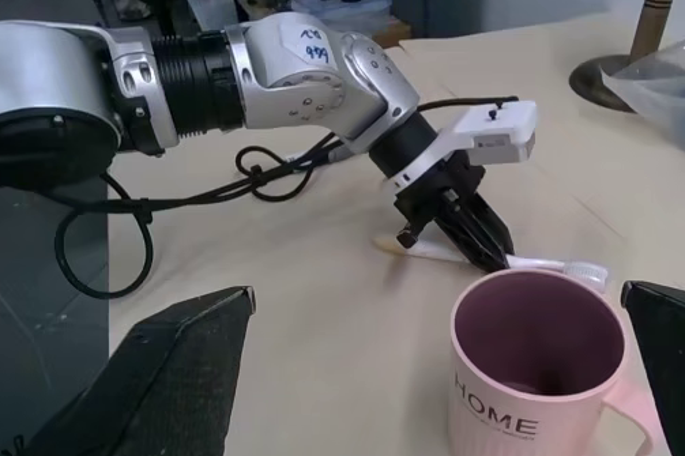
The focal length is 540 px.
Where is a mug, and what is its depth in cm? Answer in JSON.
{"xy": [542, 346], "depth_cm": 29.4}
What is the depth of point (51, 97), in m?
0.249
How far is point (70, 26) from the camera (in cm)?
27.4
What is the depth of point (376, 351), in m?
0.366
